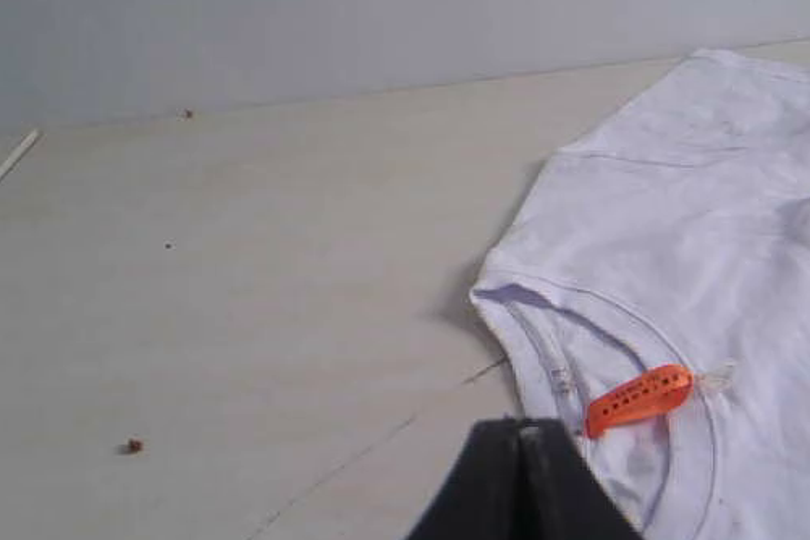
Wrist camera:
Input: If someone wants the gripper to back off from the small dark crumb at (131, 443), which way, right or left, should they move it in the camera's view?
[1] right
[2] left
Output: 1
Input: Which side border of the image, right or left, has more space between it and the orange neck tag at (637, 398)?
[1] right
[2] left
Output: 2
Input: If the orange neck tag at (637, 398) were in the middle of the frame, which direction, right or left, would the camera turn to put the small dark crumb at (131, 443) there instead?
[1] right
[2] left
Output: 2
